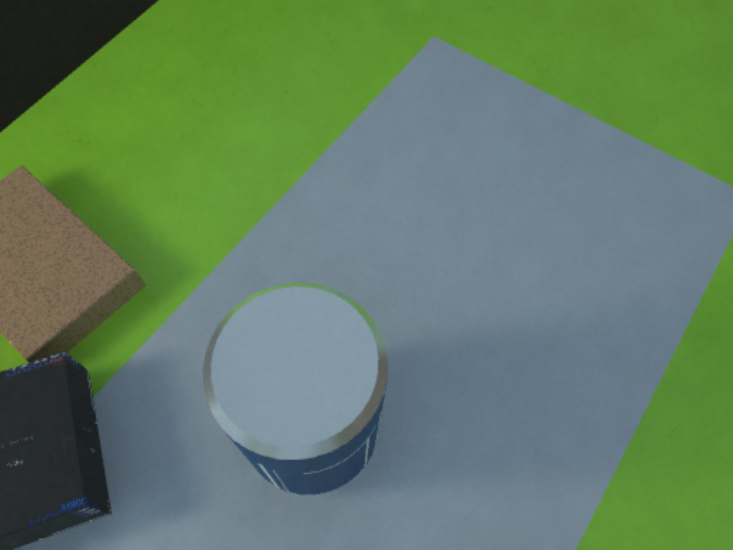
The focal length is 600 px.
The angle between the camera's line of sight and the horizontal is 63°.
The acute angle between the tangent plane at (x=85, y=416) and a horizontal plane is 90°.
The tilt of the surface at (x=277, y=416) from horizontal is 0°.
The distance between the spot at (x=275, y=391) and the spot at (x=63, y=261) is 196mm.
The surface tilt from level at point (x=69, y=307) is 0°.
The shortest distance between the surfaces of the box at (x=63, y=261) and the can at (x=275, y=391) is 99mm.
